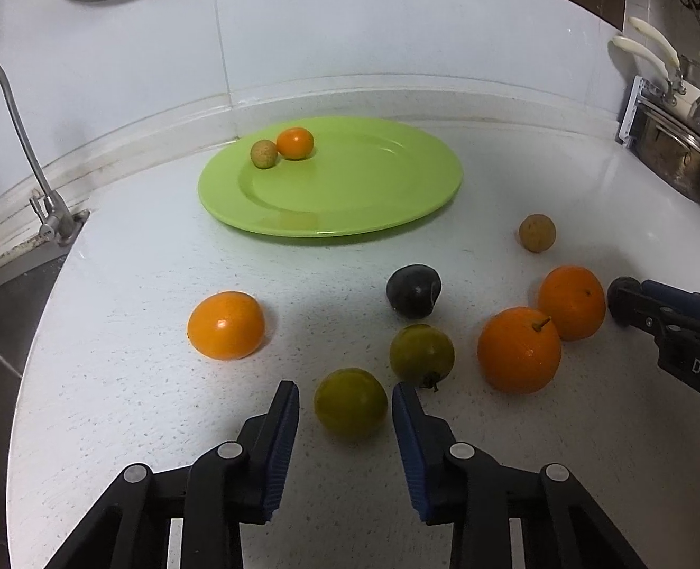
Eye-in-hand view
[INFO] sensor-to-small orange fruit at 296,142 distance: 271 mm.
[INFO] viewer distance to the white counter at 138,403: 131 mm.
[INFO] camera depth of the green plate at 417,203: 213 mm.
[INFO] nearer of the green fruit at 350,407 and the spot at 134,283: The green fruit at 350,407.
